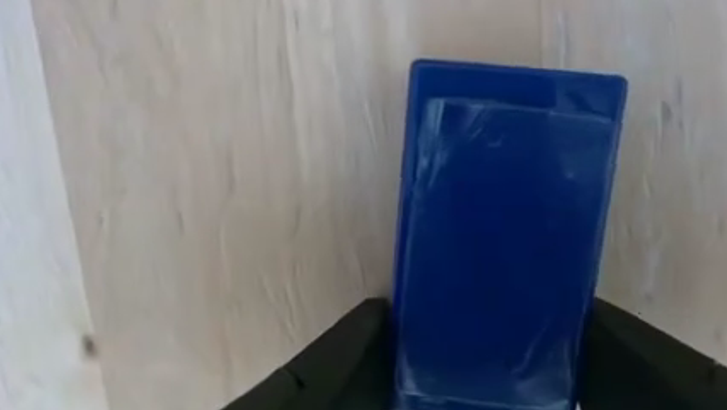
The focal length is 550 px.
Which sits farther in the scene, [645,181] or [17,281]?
[17,281]

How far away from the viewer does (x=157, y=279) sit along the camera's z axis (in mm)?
105

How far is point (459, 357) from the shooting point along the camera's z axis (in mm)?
89

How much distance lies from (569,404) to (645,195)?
3.7 cm

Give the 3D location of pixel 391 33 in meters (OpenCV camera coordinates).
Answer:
(0.005, -0.028, 0.091)

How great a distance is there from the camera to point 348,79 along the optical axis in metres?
0.09

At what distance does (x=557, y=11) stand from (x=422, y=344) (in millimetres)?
58

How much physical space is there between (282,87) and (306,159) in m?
0.01

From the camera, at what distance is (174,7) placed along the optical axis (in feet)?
0.31

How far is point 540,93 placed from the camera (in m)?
0.08

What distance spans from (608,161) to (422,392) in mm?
48

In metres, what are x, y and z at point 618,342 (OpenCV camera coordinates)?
(0.038, 0.020, 0.078)

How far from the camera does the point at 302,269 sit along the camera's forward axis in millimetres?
100

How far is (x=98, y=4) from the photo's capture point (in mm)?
98

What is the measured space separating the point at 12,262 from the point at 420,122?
0.264 feet

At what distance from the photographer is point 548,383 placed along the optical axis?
0.284 ft

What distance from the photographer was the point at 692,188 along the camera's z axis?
0.09m

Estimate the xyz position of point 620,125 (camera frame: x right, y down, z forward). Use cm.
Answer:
(3.9, -1.2, 7.9)

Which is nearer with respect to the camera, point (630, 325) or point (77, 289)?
point (630, 325)
